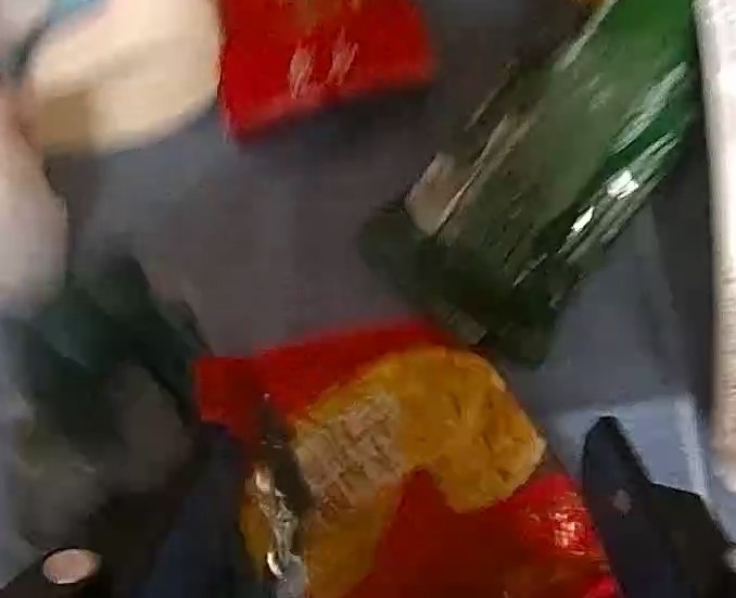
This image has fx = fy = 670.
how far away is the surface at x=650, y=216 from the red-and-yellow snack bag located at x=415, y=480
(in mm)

It's about 97 millimeters.

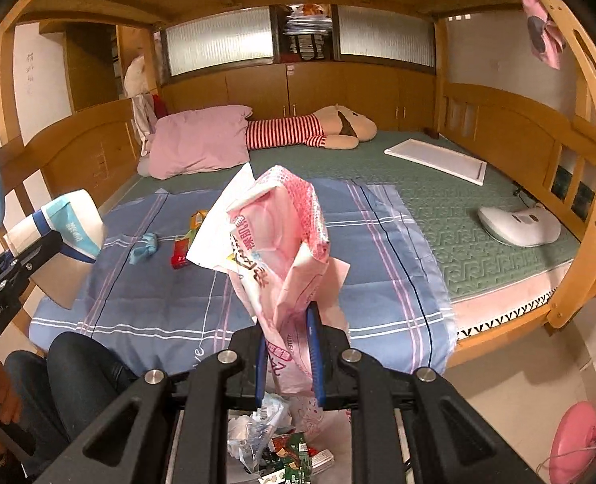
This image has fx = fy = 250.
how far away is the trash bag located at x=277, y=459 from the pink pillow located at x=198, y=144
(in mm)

It's about 1162 millimeters.

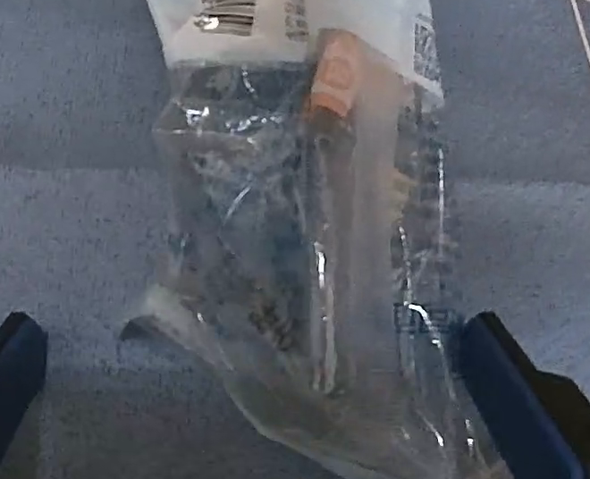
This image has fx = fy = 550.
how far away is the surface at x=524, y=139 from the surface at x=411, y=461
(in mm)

It's about 88 millimeters.

